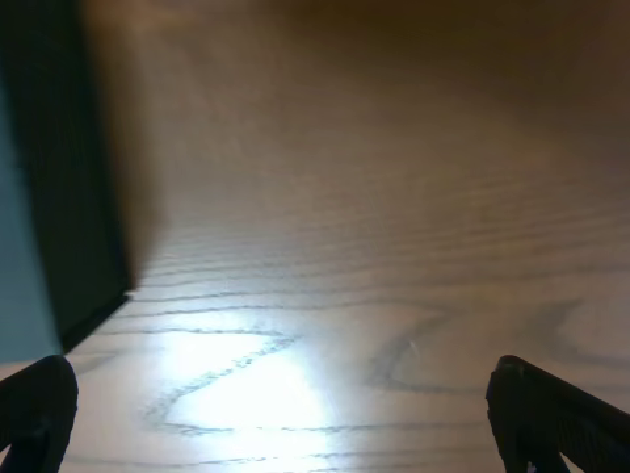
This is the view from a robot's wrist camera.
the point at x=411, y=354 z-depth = 26 cm
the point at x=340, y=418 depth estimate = 26 cm
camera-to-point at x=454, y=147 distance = 24 cm
